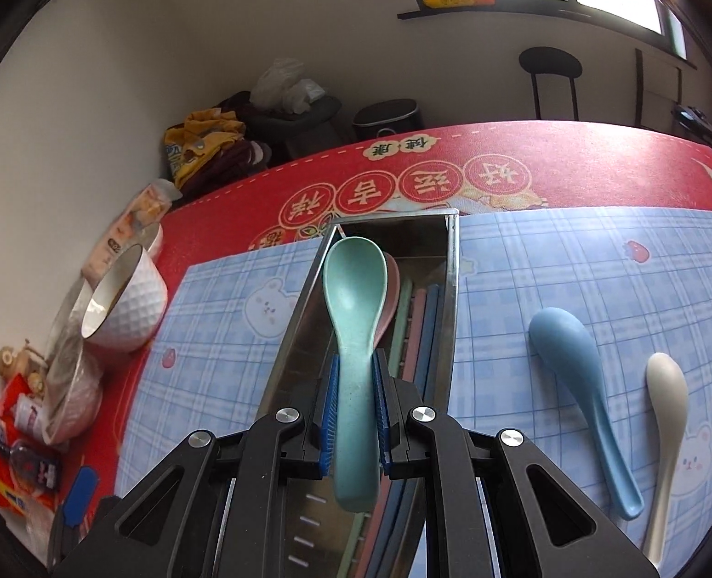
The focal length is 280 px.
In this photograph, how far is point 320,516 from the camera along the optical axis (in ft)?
0.41

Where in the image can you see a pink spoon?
(392, 292)

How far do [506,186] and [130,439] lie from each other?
47.1 centimetres

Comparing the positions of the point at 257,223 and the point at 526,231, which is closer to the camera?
the point at 526,231

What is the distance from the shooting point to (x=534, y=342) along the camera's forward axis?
0.468ft

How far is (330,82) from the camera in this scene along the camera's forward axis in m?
0.85

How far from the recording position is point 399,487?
0.12 meters

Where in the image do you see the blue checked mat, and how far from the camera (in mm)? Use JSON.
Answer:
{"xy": [566, 264], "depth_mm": 167}

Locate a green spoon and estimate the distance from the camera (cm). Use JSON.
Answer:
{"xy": [355, 283], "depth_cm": 15.8}

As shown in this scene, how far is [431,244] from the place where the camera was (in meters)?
0.20

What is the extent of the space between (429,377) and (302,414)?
0.10 metres

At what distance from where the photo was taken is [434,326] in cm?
17.5

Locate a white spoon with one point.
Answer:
(665, 411)

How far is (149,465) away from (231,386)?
134 millimetres

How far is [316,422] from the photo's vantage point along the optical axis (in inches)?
2.95

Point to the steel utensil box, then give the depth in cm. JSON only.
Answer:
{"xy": [452, 264], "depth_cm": 15.4}

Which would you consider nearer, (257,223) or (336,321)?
(336,321)

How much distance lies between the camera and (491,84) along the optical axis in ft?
2.46

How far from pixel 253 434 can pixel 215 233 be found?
0.37 m

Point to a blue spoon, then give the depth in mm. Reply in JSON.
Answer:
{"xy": [584, 393], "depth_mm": 108}

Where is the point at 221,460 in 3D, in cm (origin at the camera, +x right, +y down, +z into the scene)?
(-3.7, 4.8, 6.2)

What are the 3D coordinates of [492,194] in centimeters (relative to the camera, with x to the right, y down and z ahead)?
(12.7, -8.8, 23.3)
